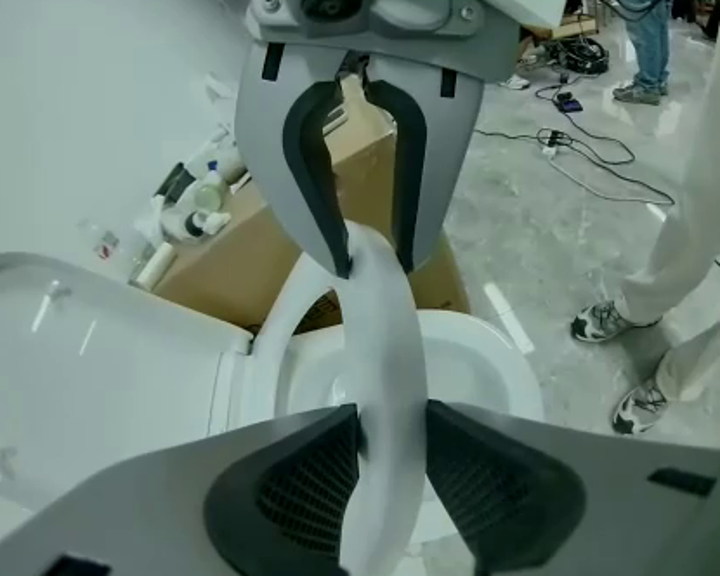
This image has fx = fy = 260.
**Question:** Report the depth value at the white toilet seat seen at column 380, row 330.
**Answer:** 4.6 inches.

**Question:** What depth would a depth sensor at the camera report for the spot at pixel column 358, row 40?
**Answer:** 2.9 inches.

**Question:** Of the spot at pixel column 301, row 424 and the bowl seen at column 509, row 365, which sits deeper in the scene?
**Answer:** The bowl seen at column 509, row 365.

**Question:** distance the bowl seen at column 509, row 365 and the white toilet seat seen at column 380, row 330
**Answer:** 11.0 inches.

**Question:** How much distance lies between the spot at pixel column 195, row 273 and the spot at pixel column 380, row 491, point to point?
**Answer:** 18.9 inches.

